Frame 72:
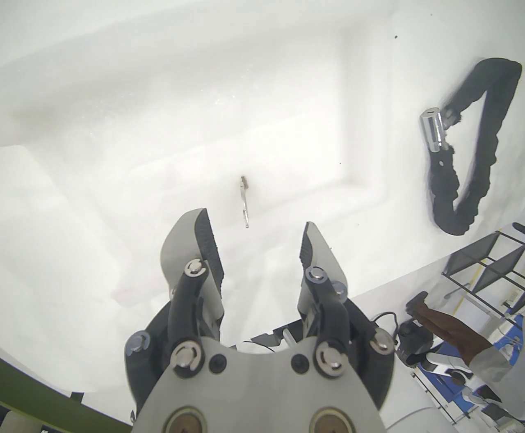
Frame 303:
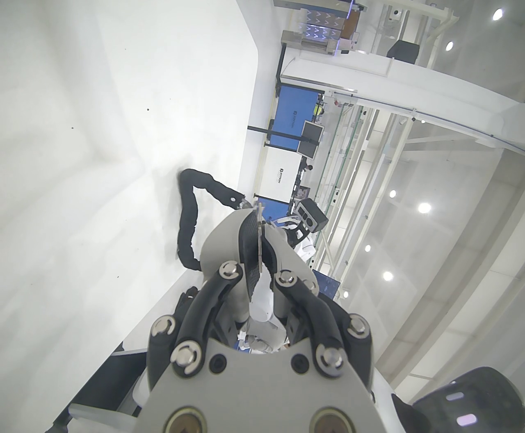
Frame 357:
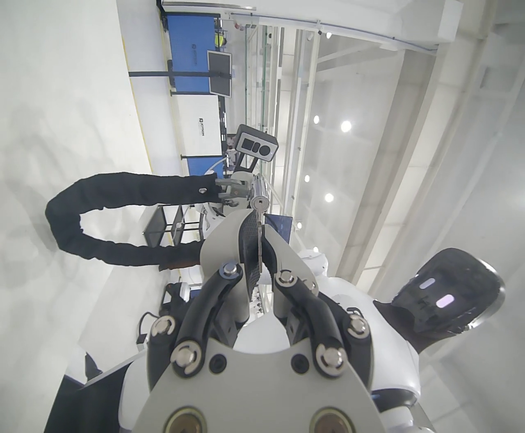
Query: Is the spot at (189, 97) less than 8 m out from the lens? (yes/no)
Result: yes
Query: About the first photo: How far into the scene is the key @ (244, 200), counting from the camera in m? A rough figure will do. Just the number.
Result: 0.19
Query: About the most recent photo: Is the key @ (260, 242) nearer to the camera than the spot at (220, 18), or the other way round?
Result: key @ (260, 242)
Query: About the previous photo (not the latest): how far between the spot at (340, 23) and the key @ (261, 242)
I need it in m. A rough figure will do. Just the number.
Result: 4.19
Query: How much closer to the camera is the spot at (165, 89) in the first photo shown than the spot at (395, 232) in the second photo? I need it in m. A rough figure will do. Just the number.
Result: 4.04
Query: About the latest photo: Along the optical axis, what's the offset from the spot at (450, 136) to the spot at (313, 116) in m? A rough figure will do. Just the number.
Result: 1.65
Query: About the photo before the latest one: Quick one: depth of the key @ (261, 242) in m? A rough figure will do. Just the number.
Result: 0.12
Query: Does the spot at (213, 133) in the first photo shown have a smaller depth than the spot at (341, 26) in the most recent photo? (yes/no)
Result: yes
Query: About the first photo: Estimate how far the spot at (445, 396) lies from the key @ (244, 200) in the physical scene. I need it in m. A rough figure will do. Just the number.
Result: 4.24
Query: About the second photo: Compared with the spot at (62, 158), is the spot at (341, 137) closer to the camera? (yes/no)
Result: no
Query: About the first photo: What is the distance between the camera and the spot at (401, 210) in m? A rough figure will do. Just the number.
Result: 0.27
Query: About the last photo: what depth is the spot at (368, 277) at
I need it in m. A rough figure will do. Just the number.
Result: 4.58
